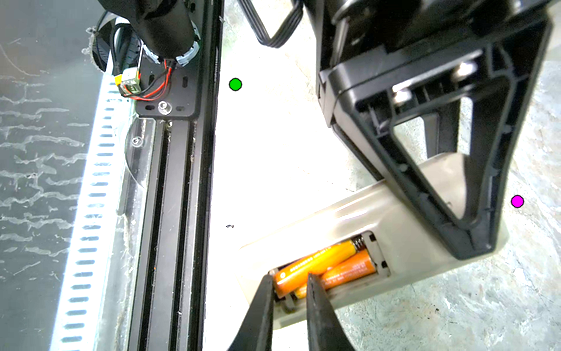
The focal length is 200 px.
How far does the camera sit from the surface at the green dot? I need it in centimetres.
27.1 cm
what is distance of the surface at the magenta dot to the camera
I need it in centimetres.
27.9 cm
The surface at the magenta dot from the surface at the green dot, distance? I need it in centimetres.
42.5 cm
